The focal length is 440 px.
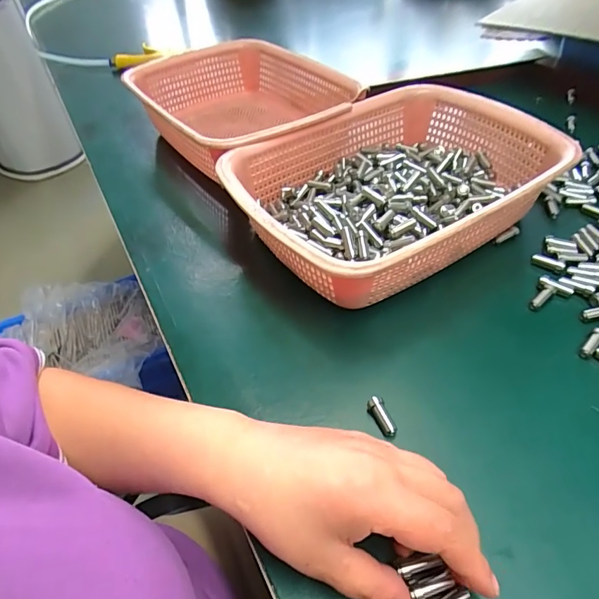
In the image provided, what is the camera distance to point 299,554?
21.1cm

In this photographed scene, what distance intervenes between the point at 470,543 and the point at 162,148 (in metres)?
0.595

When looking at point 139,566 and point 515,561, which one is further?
point 515,561

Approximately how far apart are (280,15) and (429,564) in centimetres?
116.8

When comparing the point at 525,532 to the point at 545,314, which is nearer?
the point at 525,532

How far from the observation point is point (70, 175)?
223.1 centimetres

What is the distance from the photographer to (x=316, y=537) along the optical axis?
0.676 ft

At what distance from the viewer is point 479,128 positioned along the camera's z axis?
472mm

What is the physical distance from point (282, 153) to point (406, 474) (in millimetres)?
343

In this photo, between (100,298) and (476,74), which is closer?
(476,74)

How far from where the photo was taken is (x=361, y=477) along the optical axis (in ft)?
0.689

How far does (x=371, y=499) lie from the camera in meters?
0.203

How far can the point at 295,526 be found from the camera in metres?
0.207

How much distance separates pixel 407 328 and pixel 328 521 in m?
0.184

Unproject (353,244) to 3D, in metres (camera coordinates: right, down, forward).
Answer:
(0.046, -0.047, 0.377)

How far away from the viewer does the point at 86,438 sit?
0.258m

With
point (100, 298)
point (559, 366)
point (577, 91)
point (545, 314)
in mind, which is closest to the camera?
point (559, 366)

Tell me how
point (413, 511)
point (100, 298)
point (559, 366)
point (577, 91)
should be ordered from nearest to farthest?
point (413, 511) < point (559, 366) < point (577, 91) < point (100, 298)

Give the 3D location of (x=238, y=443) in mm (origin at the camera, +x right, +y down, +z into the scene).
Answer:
(-32, 77, 236)

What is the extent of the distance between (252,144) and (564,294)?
310 millimetres

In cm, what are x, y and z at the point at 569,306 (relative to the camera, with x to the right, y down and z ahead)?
(22.0, 0.5, 36.0)

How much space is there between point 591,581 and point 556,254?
0.258m

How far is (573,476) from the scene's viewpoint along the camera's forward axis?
27.4 cm
